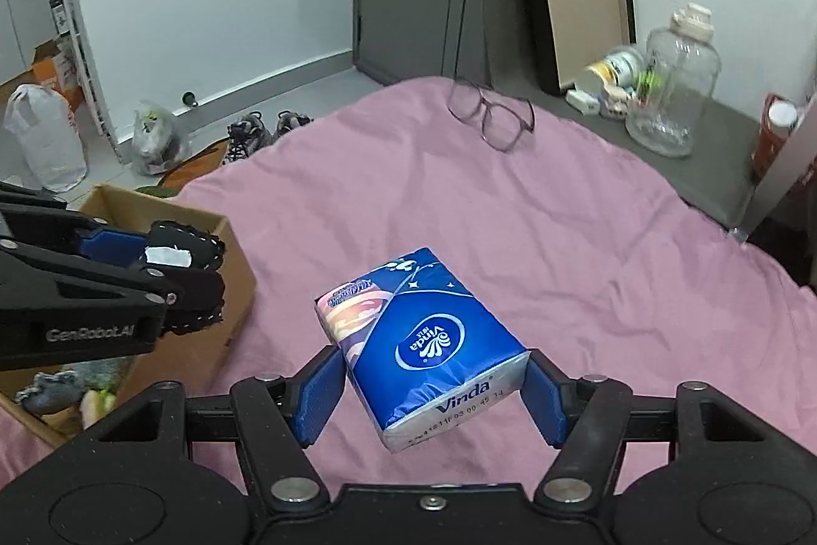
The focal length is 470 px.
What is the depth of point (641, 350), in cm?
35.8
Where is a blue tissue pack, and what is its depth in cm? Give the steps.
Position in the image: (427, 357)
Edge pixels: (351, 380), (486, 309)
Size in pixels = √((486 − 351)² + (380 − 309)²) = 153 px
Actual size ≈ 4.5 cm
Distance from the camera = focal length × actual size ÷ size in pixels = 470 × 4.5 ÷ 153 = 13.8 cm
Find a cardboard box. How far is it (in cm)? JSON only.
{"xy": [193, 360], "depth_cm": 28.0}
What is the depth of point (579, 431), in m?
0.074
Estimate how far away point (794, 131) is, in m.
0.428
